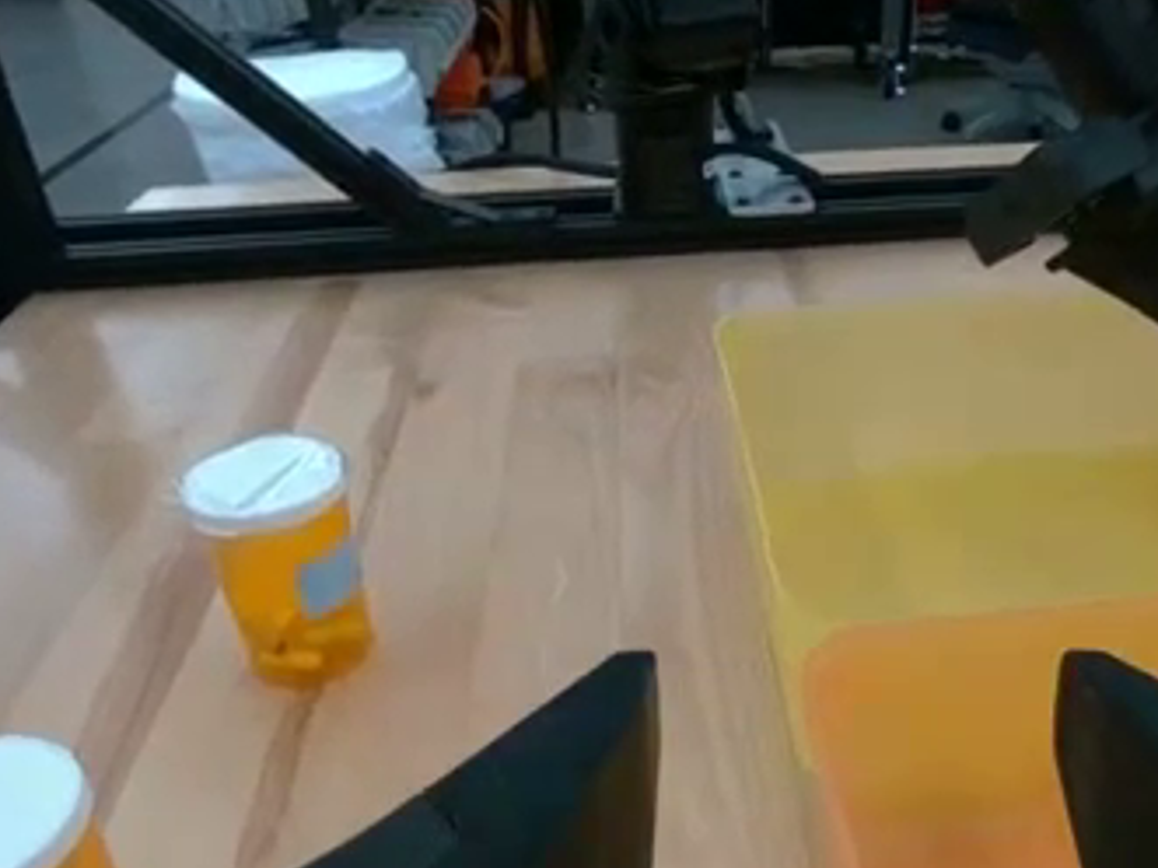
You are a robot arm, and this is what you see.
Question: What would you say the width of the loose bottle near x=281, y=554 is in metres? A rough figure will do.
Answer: 0.04

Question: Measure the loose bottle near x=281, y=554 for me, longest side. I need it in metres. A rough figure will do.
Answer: 0.08

